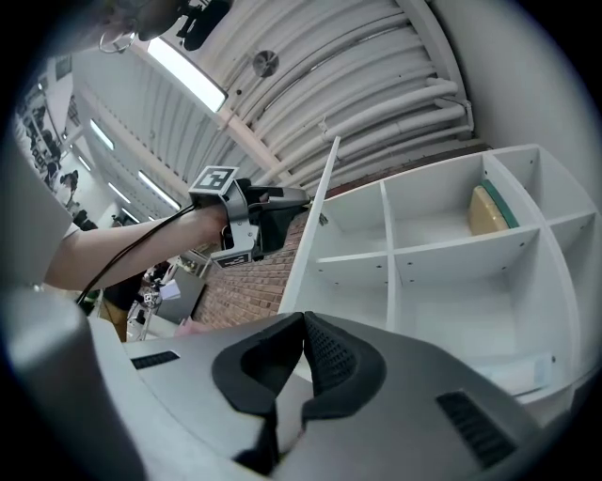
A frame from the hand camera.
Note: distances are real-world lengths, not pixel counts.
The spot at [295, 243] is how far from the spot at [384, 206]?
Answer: 89.5 cm
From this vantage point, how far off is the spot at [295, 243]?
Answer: 123.8 cm
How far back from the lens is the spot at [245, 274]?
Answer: 150.3 cm
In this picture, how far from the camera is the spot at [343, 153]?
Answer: 102.4 cm
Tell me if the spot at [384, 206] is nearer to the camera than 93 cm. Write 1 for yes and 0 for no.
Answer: 1
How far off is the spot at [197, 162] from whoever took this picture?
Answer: 198.3 cm
